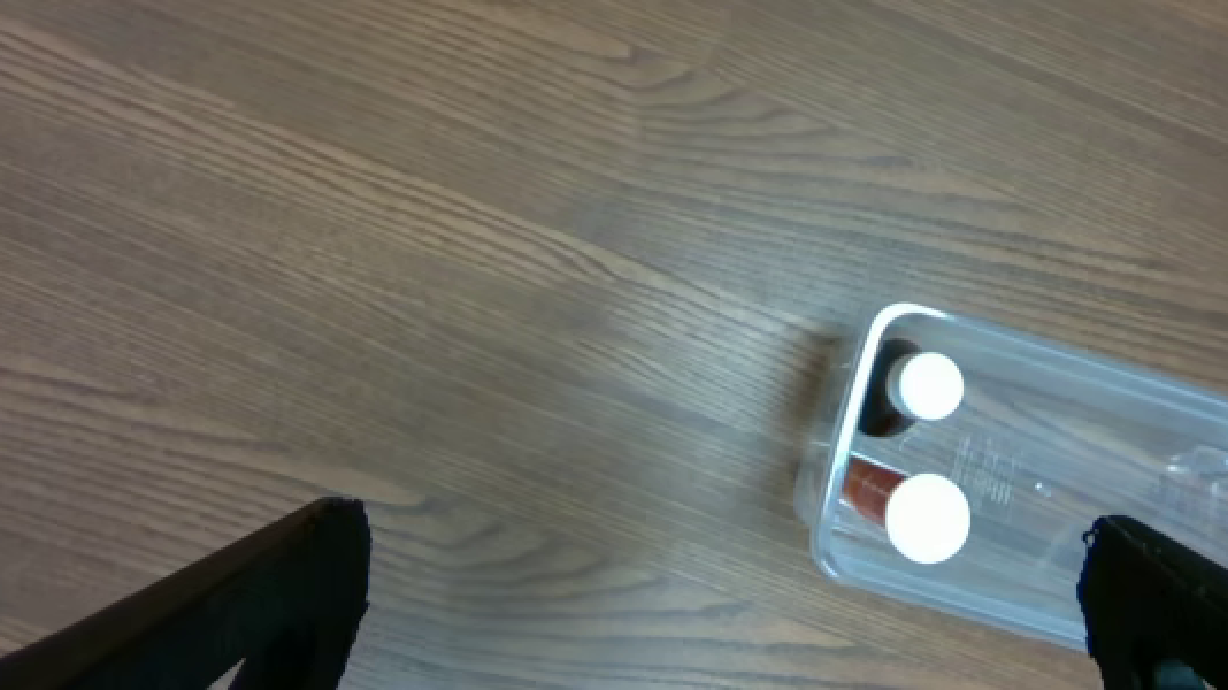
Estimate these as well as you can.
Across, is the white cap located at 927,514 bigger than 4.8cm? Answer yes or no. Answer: No.
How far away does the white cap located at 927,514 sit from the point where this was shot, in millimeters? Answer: 295mm.
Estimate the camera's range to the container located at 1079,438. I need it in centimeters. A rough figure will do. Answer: 46cm.
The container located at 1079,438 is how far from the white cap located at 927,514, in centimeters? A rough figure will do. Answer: 21cm.
